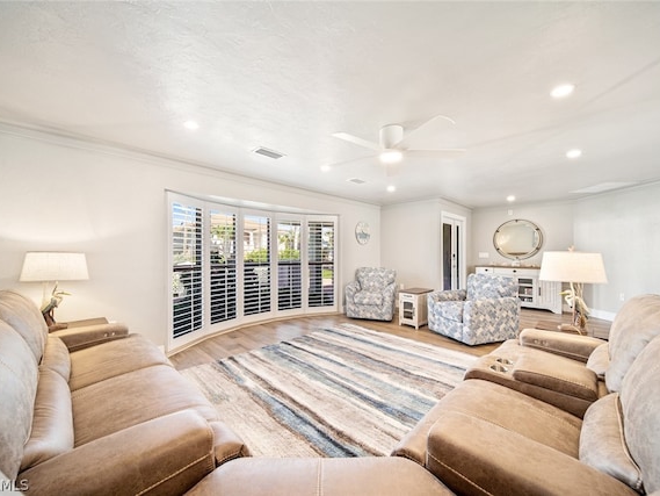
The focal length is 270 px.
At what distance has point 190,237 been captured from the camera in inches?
142

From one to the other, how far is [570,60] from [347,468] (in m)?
2.42

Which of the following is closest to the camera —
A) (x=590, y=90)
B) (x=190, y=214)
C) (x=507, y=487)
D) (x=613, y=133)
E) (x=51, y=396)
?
(x=507, y=487)

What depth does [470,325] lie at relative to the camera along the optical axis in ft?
12.1

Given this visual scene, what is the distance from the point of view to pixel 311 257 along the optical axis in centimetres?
536

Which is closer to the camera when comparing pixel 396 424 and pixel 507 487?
pixel 507 487

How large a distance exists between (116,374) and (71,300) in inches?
62.6

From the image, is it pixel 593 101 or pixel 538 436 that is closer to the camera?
pixel 538 436

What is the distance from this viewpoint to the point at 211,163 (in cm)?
349

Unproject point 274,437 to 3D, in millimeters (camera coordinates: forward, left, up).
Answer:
(1841, 387, -1294)

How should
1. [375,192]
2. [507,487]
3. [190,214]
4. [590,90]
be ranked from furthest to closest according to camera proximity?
[375,192] → [190,214] → [590,90] → [507,487]

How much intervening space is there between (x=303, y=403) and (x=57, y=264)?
2.40 metres

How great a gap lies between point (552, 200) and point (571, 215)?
1.62ft

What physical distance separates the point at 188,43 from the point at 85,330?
2.27m

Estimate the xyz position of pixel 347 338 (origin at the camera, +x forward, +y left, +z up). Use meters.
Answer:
(3.90, -0.23, -1.29)

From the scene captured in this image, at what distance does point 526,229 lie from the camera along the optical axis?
6.62m

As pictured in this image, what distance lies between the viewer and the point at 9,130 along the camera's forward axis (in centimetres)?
229

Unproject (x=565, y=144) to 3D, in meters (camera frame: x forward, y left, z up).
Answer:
(2.98, -2.47, 1.09)

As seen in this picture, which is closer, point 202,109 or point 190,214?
point 202,109

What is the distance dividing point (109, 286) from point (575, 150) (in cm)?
534

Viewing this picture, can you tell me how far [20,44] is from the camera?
57.1 inches

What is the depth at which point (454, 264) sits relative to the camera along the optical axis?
22.4ft

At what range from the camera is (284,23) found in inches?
54.0
